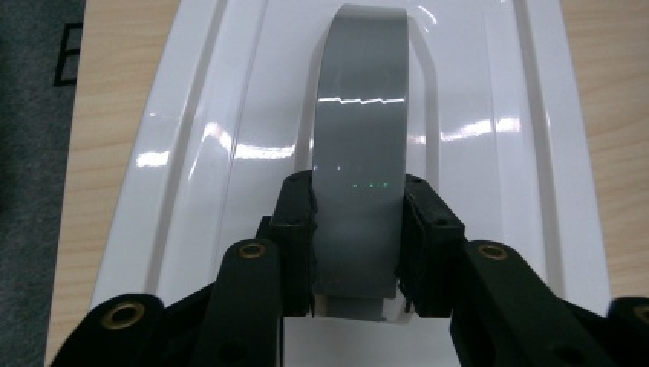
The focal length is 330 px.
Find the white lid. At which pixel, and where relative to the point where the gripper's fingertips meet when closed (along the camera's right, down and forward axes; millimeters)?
(490, 130), offset (71, -32, 48)

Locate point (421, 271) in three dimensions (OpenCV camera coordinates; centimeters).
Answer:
(2.3, 2.0, 7.5)

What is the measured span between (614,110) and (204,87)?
0.680 feet

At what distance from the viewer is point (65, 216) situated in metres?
0.15

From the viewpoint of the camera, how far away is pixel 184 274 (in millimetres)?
143

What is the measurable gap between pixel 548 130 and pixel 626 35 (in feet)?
0.26

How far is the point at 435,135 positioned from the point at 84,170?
0.554 ft

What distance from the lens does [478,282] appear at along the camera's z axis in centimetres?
6.2

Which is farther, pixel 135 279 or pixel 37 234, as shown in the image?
pixel 37 234

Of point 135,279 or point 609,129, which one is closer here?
point 135,279

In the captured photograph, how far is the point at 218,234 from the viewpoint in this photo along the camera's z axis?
0.482 ft

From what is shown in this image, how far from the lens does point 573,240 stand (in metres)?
0.15

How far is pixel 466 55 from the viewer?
17.3 cm

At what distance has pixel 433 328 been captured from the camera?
135mm

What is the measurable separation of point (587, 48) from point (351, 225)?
0.600ft

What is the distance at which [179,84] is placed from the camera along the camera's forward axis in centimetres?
16.4

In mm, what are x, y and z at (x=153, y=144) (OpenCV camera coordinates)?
(-80, -18, 156)
